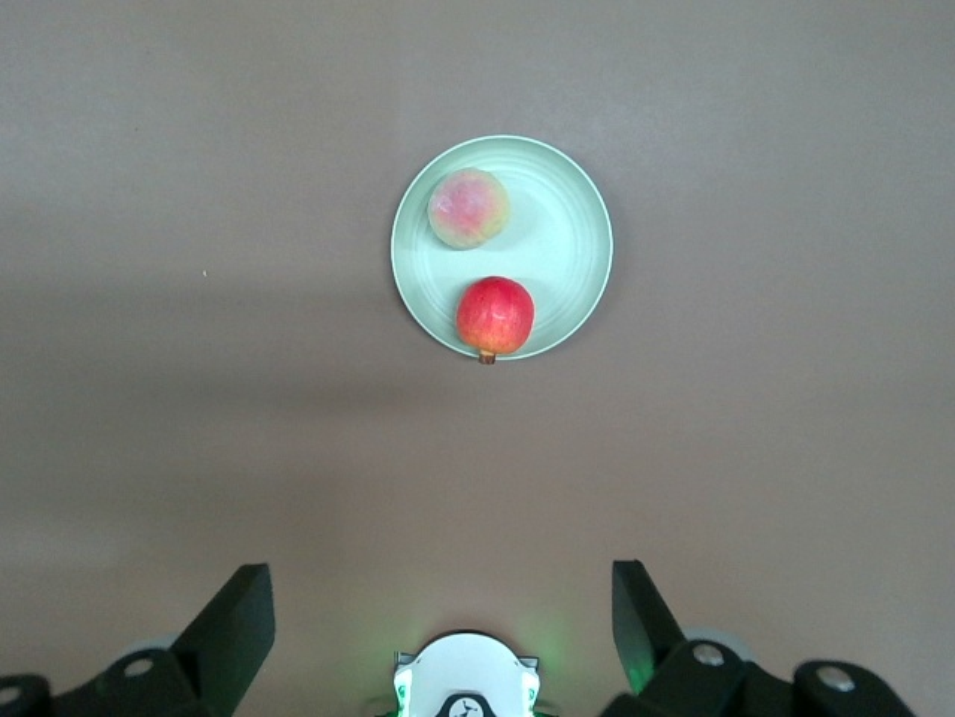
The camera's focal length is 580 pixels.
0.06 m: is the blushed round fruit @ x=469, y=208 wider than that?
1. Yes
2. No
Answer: 1.
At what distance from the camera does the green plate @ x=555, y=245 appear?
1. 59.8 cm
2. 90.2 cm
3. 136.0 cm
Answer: 1.
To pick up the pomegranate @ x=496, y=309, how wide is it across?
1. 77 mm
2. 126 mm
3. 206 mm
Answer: 1.
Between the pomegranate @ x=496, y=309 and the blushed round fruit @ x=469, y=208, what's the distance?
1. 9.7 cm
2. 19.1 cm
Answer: 1.
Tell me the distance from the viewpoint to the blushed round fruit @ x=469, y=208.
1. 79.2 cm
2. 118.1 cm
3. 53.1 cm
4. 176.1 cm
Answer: 3.
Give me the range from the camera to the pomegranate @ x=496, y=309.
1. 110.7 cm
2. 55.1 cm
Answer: 2.
